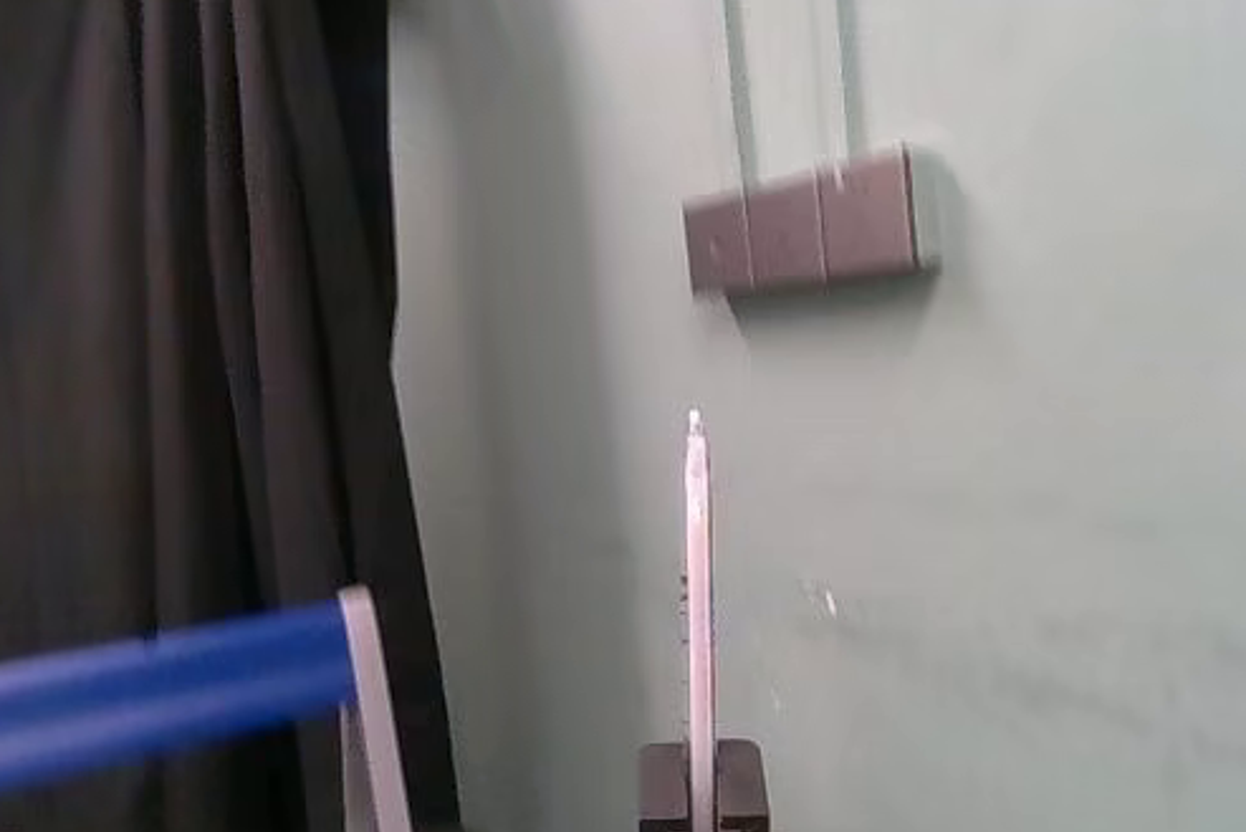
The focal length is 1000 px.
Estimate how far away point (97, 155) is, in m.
1.19
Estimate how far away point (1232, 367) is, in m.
0.61
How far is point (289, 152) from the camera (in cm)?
104.7
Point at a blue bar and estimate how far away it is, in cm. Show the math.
Pixel: (41, 719)
Edge pixels: (121, 644), (144, 758)
Size in pixels = √((144 − 121)² + (758 − 644)²) = 116 px
Actual size ≈ 7.6 cm
Distance = focal length × actual size / size in pixels = 1000 × 7.6 / 116 = 65.5 cm
